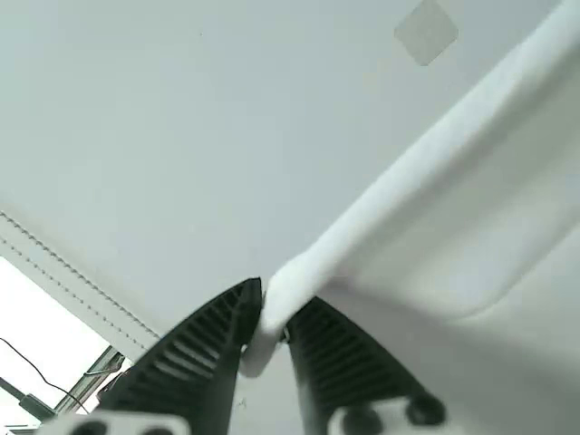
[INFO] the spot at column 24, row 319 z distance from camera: 102.6 cm
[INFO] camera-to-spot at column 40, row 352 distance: 103.9 cm
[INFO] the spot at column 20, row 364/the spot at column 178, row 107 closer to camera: the spot at column 178, row 107
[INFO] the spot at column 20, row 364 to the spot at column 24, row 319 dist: 12.0 cm
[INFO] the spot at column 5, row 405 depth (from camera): 89.8 cm
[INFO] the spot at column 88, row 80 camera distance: 46.1 cm
